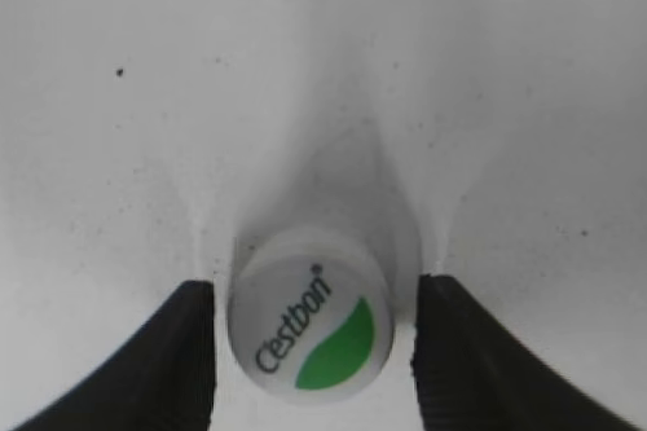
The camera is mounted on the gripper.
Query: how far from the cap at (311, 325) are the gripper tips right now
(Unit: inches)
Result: 0.4
